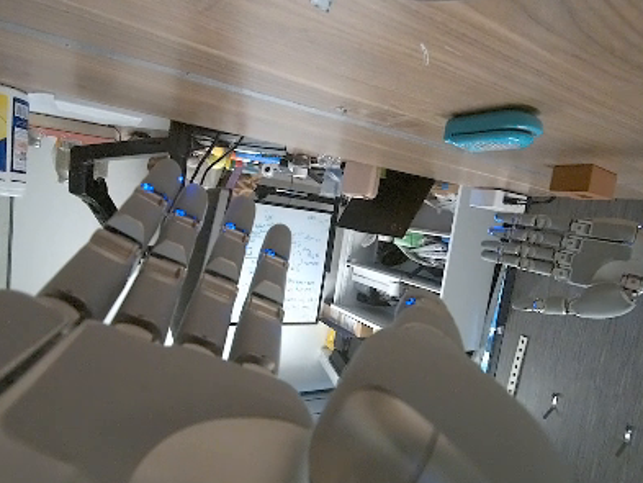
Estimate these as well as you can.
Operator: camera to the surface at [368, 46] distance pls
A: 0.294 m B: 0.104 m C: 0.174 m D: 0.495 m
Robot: A
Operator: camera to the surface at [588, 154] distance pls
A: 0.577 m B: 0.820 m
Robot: A
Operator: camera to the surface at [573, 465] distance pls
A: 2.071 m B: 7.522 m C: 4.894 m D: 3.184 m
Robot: A
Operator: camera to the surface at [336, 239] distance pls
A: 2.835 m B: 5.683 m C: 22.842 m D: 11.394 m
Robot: A
